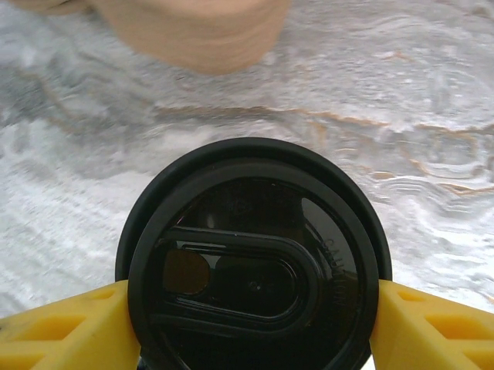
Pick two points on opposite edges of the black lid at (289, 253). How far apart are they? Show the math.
Real size: about 8.0 cm
Edges: (117, 253), (388, 253)
Apparent size = 388 - 117 = 271 px
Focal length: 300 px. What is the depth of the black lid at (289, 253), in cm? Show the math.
Distance from the camera = focal length * real size / apparent size = 300 * 8.0 / 271 = 8.9 cm
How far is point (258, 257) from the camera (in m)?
0.084
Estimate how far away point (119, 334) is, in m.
0.075
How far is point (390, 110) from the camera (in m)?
0.210
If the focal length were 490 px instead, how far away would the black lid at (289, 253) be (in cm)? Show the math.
Distance from the camera = focal length * real size / apparent size = 490 * 8.0 / 271 = 14.5 cm
